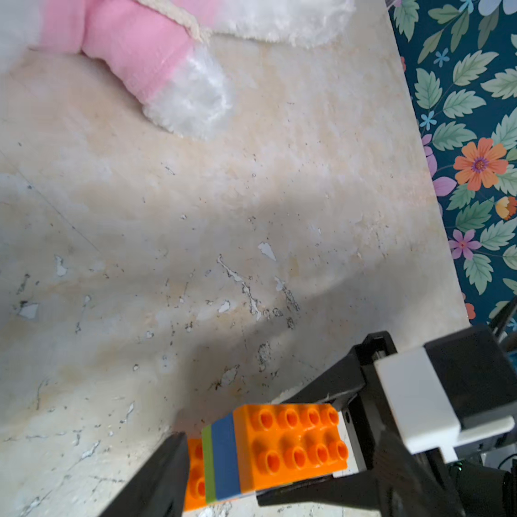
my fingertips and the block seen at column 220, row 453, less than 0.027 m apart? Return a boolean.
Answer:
false
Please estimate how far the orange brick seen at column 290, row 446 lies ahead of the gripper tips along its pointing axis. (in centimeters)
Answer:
~2.1 cm
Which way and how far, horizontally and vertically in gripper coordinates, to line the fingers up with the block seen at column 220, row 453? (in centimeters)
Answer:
2.7 cm left / 3.1 cm down
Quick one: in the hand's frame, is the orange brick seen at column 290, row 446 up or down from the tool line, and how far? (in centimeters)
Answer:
2.8 cm down
